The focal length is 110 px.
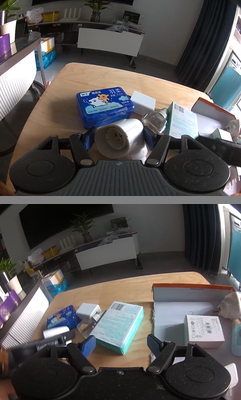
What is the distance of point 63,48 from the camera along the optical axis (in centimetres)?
113.0

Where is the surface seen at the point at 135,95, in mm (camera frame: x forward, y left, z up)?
(209, -29, 16)

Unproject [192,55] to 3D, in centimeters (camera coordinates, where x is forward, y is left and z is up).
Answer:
(102.6, -83.9, 55.8)

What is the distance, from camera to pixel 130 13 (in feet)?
3.06

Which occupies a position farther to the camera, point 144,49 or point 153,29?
point 144,49

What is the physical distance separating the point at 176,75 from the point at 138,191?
5.063 ft

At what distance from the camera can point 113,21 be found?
0.90 metres

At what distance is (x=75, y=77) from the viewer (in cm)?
25.0

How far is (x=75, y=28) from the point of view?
1015mm

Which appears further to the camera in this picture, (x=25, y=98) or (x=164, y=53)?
(x=164, y=53)

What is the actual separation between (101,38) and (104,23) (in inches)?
7.37

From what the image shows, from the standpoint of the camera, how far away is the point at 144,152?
0.12m

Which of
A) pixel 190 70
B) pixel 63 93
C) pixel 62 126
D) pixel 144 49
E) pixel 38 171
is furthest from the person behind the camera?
pixel 144 49

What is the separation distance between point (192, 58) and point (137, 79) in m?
1.15

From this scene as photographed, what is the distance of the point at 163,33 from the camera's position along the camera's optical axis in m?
1.12

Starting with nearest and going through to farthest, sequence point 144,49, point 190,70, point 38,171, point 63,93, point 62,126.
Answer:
1. point 38,171
2. point 62,126
3. point 63,93
4. point 190,70
5. point 144,49

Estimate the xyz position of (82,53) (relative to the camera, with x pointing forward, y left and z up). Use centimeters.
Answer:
(114.0, 42.7, 57.0)

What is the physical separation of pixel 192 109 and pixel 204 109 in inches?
1.70

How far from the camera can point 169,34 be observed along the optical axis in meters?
1.10

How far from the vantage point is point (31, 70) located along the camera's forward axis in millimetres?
361

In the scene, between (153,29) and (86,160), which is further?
(153,29)

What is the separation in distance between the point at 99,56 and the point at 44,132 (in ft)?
4.00

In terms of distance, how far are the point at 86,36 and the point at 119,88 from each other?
874 millimetres
